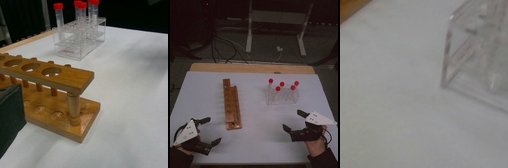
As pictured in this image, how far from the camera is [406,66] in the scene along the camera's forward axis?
12.51 inches

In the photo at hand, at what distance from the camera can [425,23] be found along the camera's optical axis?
378 mm

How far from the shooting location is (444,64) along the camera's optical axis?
278 millimetres

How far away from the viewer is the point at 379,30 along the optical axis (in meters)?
0.362

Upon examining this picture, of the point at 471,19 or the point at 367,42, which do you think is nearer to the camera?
the point at 471,19

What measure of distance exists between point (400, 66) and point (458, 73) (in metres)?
0.056

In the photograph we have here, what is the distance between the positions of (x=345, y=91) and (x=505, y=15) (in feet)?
0.485

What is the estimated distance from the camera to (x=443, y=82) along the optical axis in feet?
0.964

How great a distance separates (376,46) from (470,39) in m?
0.120

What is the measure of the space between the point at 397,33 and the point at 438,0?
0.295 feet

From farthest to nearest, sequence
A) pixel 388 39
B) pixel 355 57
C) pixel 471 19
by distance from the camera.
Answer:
pixel 388 39 → pixel 355 57 → pixel 471 19

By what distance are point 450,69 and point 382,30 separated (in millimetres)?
96

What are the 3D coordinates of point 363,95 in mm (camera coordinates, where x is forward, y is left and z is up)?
(284, 55, -11)

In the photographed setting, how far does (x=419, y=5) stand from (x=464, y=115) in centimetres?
18.3

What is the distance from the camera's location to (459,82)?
0.299 m

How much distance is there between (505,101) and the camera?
0.910 ft

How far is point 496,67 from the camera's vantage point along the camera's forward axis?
26.0 centimetres

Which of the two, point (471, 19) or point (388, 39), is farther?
point (388, 39)

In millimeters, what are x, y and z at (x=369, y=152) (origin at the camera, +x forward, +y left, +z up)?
(242, 42, -51)

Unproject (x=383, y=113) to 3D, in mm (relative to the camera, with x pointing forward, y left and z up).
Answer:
(272, 34, -25)

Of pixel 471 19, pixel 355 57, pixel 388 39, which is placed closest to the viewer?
pixel 471 19

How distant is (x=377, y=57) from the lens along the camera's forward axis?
1.069 ft
